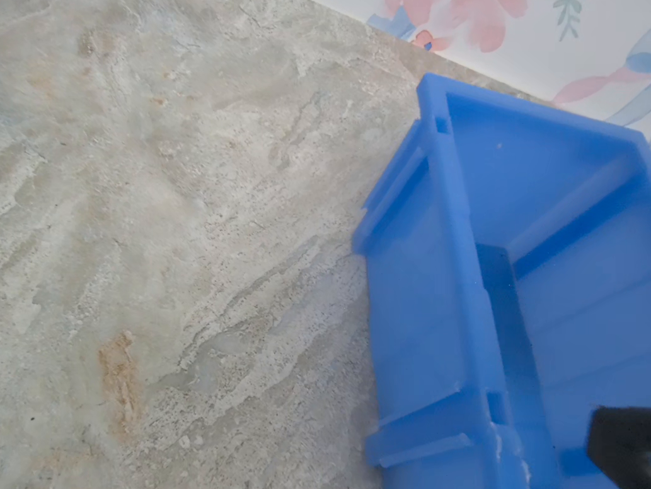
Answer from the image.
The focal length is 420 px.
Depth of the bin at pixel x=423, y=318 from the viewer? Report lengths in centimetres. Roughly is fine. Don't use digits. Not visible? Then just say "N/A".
Twenty-two centimetres
